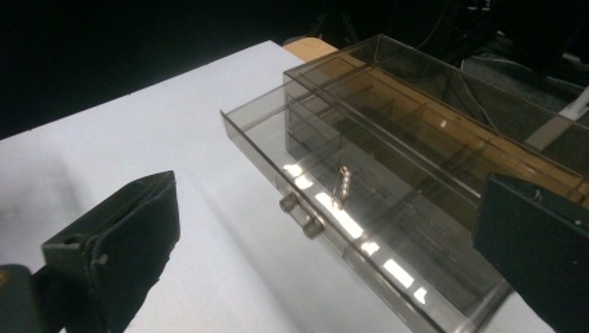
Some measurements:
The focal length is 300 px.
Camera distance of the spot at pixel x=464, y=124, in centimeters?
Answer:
29.0 cm from the camera.
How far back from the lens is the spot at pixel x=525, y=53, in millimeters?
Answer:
1536 mm or so.
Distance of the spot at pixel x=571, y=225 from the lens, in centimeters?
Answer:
Its depth is about 6.4 cm.
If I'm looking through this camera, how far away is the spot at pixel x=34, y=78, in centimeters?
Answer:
Close to 53.2 cm.
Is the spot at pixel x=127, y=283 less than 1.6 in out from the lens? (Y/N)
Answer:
N
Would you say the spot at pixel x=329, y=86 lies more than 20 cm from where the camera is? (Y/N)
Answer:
Y
